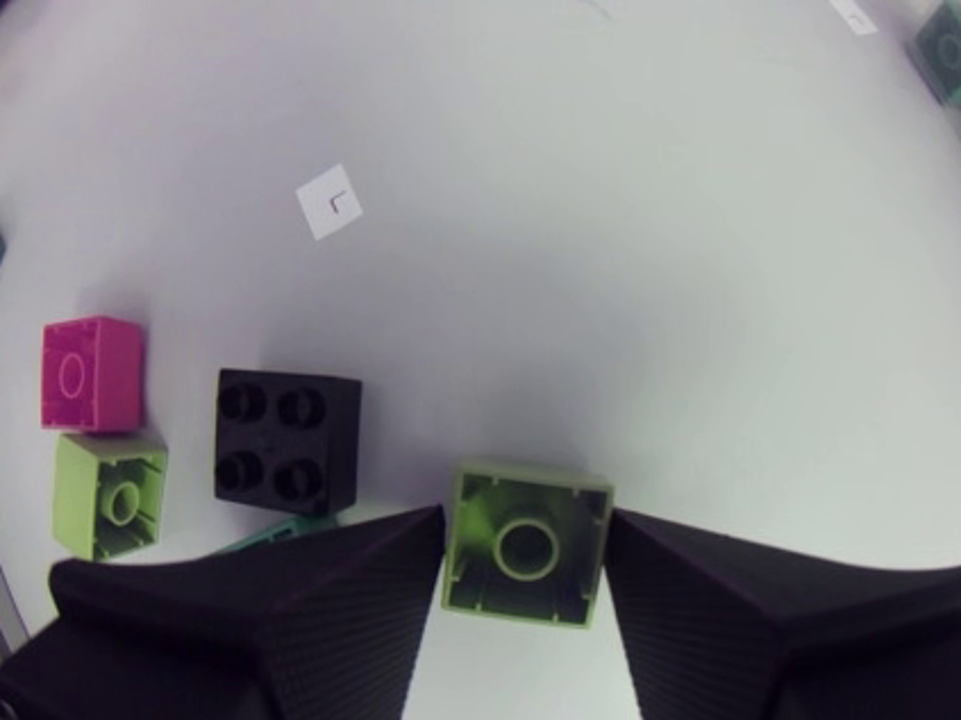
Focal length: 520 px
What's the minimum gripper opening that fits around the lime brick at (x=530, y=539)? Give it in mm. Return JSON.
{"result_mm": 36}
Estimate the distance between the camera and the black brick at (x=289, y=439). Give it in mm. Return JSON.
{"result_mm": 106}
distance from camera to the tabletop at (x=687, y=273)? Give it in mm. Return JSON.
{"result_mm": 125}
